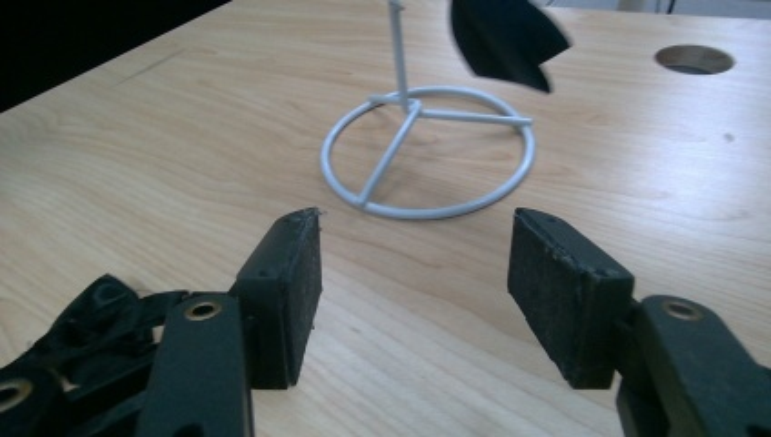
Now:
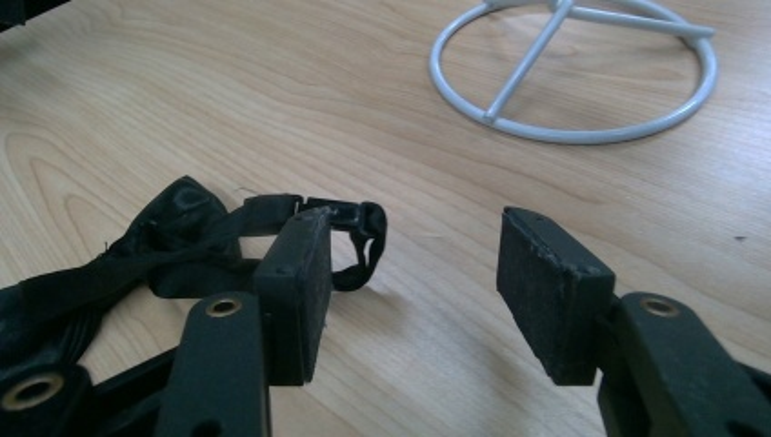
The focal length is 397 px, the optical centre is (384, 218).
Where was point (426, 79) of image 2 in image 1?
[317, 170]
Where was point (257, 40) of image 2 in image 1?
[180, 141]
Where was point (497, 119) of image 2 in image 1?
[367, 203]
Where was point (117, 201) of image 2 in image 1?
[44, 300]
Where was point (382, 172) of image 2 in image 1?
hidden
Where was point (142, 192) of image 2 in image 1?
[69, 290]
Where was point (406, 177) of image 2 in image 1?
hidden
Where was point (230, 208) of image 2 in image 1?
[148, 295]
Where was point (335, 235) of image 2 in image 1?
hidden
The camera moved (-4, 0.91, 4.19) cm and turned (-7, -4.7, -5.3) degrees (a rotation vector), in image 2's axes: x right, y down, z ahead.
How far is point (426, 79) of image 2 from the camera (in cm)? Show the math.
Same point in image 1: (317, 170)
Lens distortion: small
With the camera's turn undone = (317, 170) rotated by (7, 4.7, 5.3) degrees = (356, 116)
Parallax in x = 356 - 426 = -70 px
Pixels from centre = 356 - 384 = -28 px
Depth = (focal length × move right - pixels from centre × move ahead) / parallax = (397 × (-4) - (-28) × 4.19) / (-70) = (-1588 - (-117.32)) / (-70) = -1470.68 / (-70) = 21.0 cm
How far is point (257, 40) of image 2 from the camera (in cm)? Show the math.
Same point in image 1: (180, 141)
Lens distortion: small
With the camera's turn undone = (180, 141) rotated by (7, 4.7, 5.3) degrees = (224, 76)
Parallax in y = 76 - 40 = 36 px
Pixels from centre = 76 - 218 = -142 px
Depth = (focal length × move down - pixels from centre × move ahead) / parallax = (397 × 0.91 - (-142) × 4.19) / 36 = (361.27 - (-594.98)) / 36 = 956.25 / 36 = 26.6 cm
